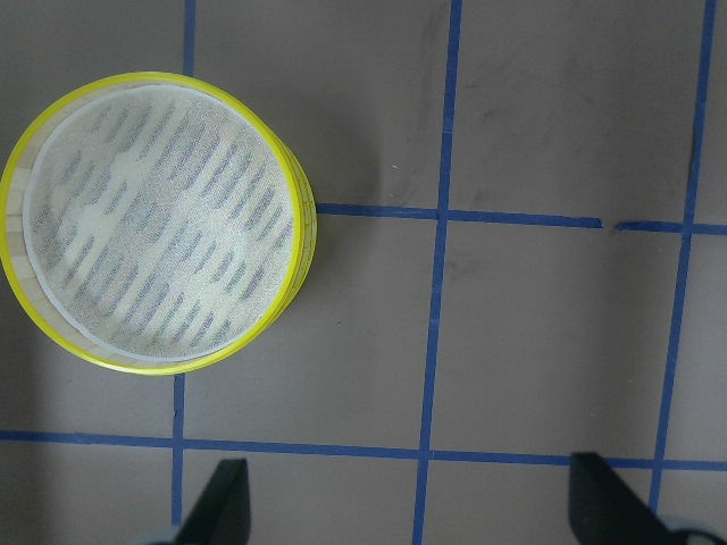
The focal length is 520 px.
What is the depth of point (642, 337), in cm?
51.0
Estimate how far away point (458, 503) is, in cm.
52.6
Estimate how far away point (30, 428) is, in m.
0.513
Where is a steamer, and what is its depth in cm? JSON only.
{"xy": [153, 221], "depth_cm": 40.7}
